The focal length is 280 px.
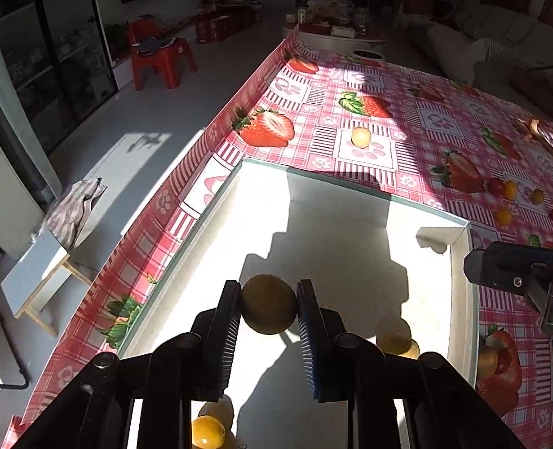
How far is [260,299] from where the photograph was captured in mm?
110

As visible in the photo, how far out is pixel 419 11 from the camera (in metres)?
2.36

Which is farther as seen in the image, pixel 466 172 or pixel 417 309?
pixel 466 172

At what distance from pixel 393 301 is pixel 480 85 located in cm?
143.2

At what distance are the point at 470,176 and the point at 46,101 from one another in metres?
1.85

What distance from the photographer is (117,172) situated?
3.699 feet

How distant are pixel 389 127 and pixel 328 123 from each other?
0.09 m

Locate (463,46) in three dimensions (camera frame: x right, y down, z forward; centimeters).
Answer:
(123.9, -114.9, 122.5)

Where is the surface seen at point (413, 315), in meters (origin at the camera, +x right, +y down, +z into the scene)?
(0.101, 0.067, 0.178)

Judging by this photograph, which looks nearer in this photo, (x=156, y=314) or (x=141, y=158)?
(x=156, y=314)

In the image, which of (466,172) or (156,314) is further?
(466,172)

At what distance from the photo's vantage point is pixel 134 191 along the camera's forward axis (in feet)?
3.46

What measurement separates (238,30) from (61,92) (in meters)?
2.39

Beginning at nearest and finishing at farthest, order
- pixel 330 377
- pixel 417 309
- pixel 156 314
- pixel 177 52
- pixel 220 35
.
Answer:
1. pixel 330 377
2. pixel 156 314
3. pixel 417 309
4. pixel 177 52
5. pixel 220 35

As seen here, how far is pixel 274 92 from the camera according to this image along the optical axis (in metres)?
0.37

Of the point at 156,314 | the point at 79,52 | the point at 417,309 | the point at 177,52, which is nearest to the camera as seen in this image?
the point at 156,314

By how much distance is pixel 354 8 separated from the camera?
1.50m

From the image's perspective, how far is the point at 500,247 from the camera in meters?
0.12

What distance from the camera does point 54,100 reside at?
1.11 metres

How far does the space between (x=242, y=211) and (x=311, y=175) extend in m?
0.07

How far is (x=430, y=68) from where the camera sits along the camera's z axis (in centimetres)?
183.7

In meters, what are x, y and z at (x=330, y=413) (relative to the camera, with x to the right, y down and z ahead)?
(0.034, 0.115, 0.139)

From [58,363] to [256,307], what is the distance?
0.422 feet
